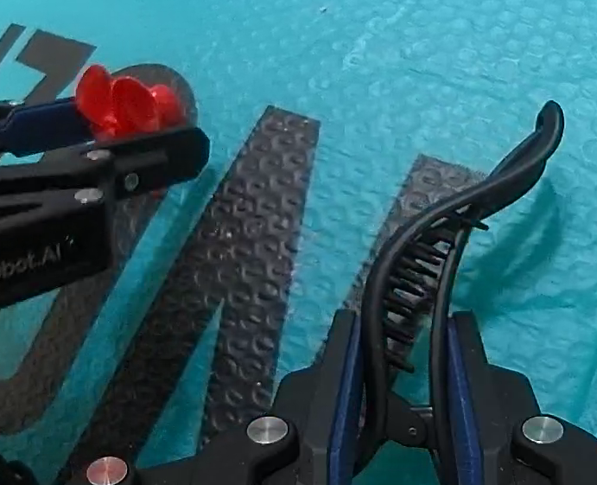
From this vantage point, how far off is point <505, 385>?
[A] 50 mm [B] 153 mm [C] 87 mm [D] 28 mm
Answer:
C
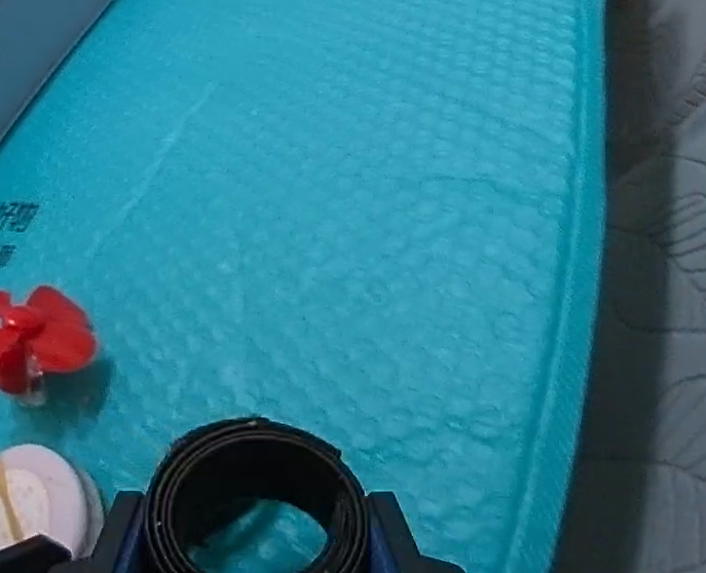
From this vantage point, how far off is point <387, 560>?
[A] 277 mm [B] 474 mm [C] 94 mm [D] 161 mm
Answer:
C
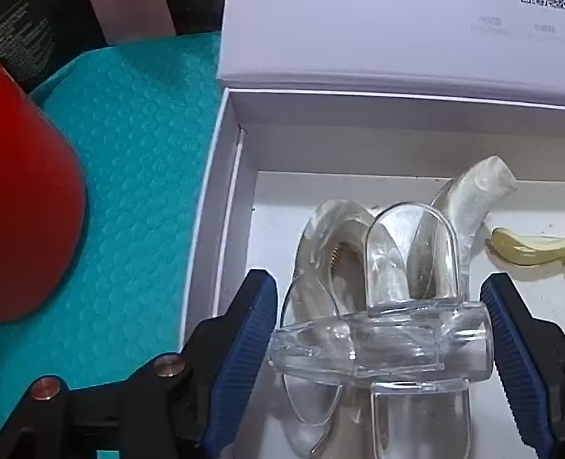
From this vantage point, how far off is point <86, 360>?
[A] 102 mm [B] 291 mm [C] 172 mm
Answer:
C
